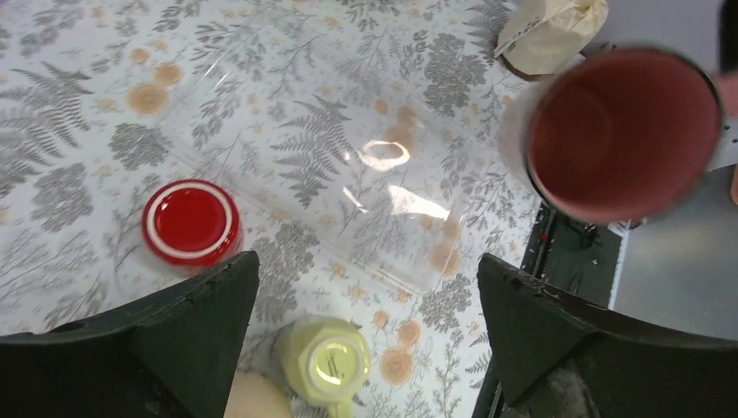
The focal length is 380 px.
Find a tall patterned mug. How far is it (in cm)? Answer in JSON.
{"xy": [611, 131], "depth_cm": 21.6}
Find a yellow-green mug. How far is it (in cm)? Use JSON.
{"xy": [321, 348], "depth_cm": 31.2}
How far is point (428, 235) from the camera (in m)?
0.49
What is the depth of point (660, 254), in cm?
60.6
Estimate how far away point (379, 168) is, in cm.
49.9
